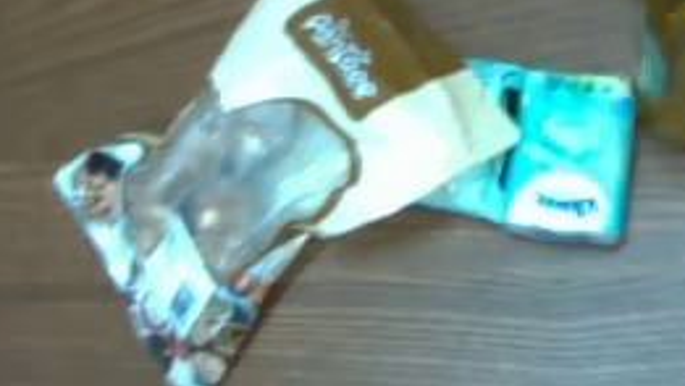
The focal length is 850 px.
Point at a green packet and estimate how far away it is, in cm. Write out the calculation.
Location: (547, 187)
Edge pixels: (520, 233), (541, 71)
Size in the image = √((541 - 520)² + (233 - 71)²) = 163 px
Actual size ≈ 7.6 cm
Distance = focal length · actual size / size in the image = 850 · 7.6 / 163 = 39.6 cm
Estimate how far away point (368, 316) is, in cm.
41.1
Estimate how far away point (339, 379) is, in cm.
40.4
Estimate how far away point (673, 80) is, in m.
0.332
